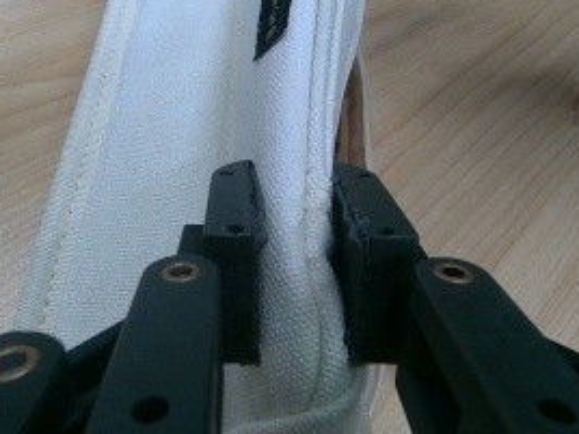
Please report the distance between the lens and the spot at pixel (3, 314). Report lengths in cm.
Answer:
about 13.9cm
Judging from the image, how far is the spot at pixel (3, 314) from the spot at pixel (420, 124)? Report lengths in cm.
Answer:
about 19.3cm
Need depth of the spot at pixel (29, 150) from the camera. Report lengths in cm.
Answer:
about 16.3cm
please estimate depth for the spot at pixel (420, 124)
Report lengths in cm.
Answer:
about 23.2cm
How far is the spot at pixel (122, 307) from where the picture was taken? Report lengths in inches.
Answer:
about 5.7in
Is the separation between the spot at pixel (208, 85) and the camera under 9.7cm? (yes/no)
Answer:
no
